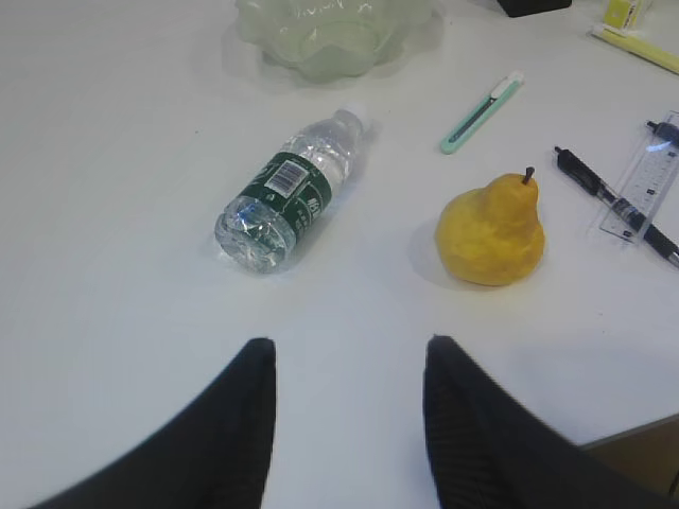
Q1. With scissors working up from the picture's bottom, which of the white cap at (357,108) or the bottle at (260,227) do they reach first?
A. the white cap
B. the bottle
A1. B.

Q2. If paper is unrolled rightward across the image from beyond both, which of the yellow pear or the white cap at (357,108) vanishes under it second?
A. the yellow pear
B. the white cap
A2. A.

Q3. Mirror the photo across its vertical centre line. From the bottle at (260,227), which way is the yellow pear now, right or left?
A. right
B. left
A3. B.

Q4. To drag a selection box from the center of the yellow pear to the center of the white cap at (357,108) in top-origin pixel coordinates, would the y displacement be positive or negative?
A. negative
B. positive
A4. A.

